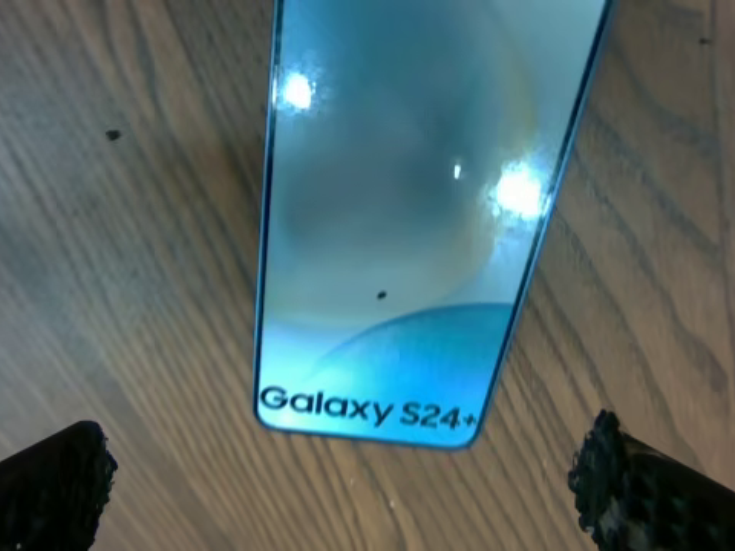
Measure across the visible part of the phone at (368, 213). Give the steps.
Physical size ≈ 7.5 cm
Opposite edges: (263, 206), (546, 225)
Size in the image = sqrt((546 - 263)^2 + (225 - 206)^2) = 284 px
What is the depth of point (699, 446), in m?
0.177
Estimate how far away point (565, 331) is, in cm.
15.7
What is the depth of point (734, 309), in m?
0.153
